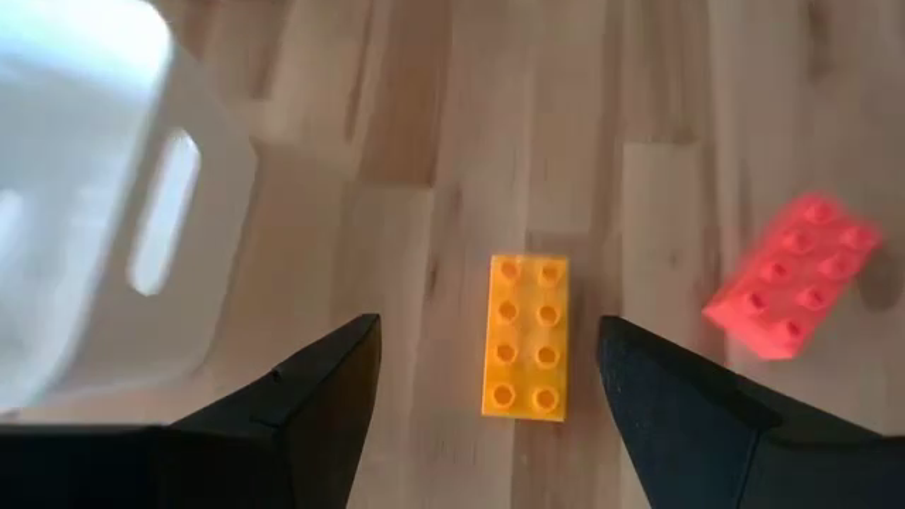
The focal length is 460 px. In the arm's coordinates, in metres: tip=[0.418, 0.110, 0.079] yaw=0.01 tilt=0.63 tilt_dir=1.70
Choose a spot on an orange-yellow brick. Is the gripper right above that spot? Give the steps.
Orange-yellow brick: at (526, 337)
Spot straight below the gripper: (498, 358)
Offset right in the image ≈ 0.011 m
Offset up in the image ≈ 0.008 m
Image right, in the arm's axes = (cos(yaw), sin(yaw)) = (cos(0.01), sin(0.01)) = (1.000, 0.010)
Image up, in the arm's axes = (-sin(yaw), cos(yaw)) = (-0.010, 1.000)
Move = offset right × image right + offset up × image up = 0.011 × (1.000, 0.010) + 0.008 × (-0.010, 1.000) = (0.011, 0.008) m
New position = tip + move = (0.418, 0.110) + (0.011, 0.008) = (0.429, 0.118) m
Distance to move = √(0.011² + 0.008²) = 0.014 m
Lined up (within 0.02 m)? 0.014 < 0.02, so yes
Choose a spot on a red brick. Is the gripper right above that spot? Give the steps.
Red brick: at (792, 276)
Spot straight below the gripper: (498, 358)
Offset right in the image ≈ 0.113 m
Offset up in the image ≈ 0.030 m
Image right, in the arm's axes = (cos(yaw), sin(yaw)) = (cos(0.01), sin(0.01)) = (1.000, 0.010)
Image up, in the arm's axes = (-sin(yaw), cos(yaw)) = (-0.010, 1.000)
Move = offset right × image right + offset up × image up = 0.113 × (1.000, 0.010) + 0.030 × (-0.010, 1.000) = (0.113, 0.031) m
New position = tip + move = (0.418, 0.110) + (0.113, 0.031) = (0.531, 0.141) m
Distance to move = √(0.113² + 0.031²) = 0.117 m
Lined up (within 0.02 m)? 0.117 ≥ 0.02, so no
